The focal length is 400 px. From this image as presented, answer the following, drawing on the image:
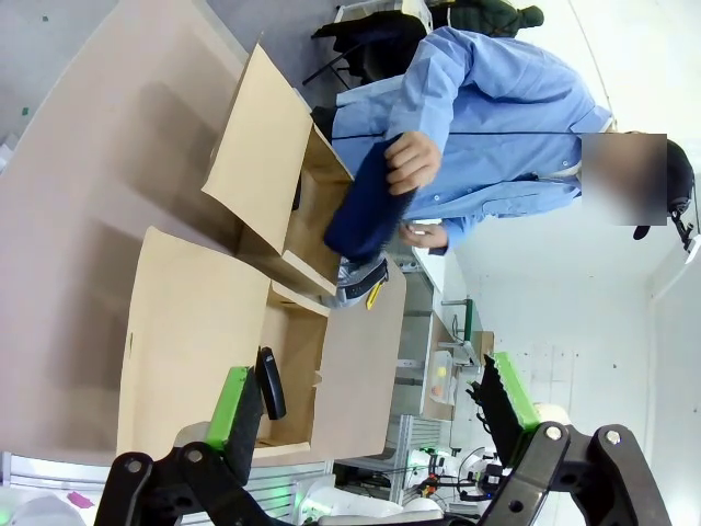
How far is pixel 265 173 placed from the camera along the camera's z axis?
0.50 m

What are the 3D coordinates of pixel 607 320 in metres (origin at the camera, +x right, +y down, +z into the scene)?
(2.297, 0.459, 3.022)

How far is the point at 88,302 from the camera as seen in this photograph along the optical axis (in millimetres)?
362

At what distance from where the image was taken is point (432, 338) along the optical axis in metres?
2.06

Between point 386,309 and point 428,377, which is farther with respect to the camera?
point 428,377

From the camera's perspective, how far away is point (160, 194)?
454 millimetres

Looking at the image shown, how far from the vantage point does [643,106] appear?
204.3 centimetres

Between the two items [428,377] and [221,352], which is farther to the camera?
[428,377]

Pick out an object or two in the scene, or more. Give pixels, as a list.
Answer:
- navy pouch (359,209)

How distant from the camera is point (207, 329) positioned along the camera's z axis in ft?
1.38

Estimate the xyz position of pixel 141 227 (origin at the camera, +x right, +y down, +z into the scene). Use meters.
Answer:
(-0.250, -0.050, 0.430)

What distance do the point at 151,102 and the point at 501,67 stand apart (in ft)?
2.10

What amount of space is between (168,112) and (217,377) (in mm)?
341

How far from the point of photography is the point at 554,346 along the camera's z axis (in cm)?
310.8

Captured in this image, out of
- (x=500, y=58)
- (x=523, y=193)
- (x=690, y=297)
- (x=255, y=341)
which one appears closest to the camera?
(x=255, y=341)

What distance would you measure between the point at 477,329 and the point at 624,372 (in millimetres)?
1720

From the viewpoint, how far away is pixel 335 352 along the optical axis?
88.8cm

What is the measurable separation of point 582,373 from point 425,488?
176.9 centimetres
